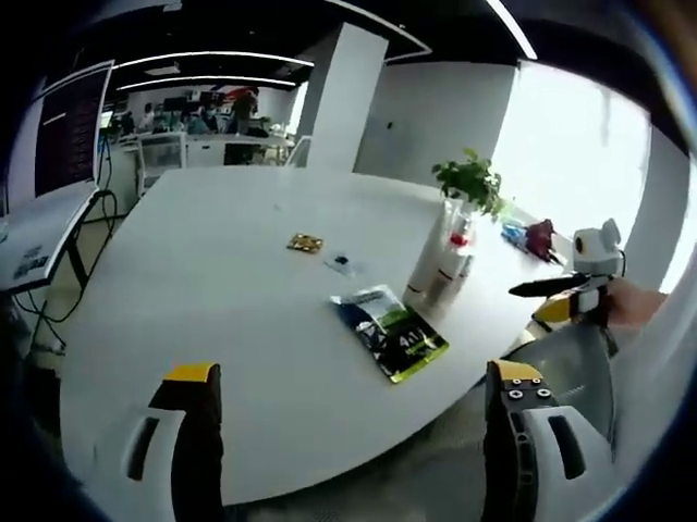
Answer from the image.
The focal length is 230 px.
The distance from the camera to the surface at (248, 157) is 112.1 in.
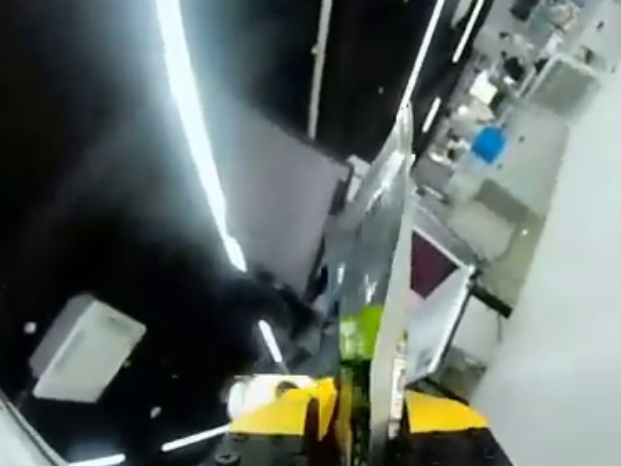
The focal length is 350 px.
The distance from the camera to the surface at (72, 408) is 104.1 in.
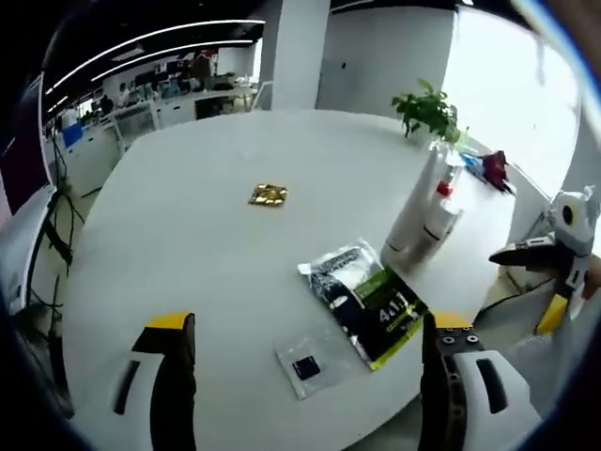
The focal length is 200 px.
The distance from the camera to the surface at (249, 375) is 6.0 in.
